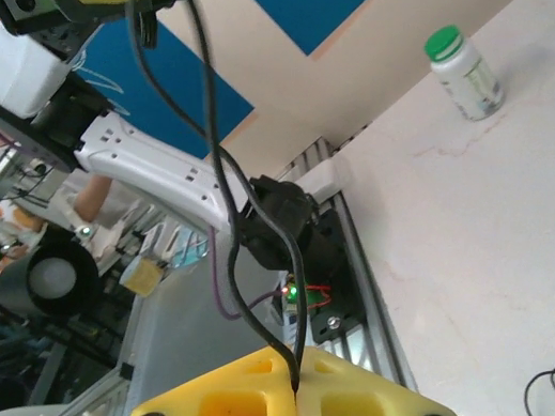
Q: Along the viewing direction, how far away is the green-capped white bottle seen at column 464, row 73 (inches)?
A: 17.7 in, roughly.
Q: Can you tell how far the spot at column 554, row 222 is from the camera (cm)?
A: 34.9 cm.
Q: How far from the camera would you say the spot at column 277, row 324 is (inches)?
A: Approximately 21.6 in.
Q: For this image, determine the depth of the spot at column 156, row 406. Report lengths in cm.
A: Depth: 6.6 cm.
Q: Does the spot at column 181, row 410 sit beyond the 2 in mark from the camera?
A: Yes.
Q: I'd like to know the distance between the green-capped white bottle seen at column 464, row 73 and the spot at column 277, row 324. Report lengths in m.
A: Roughly 0.374 m.
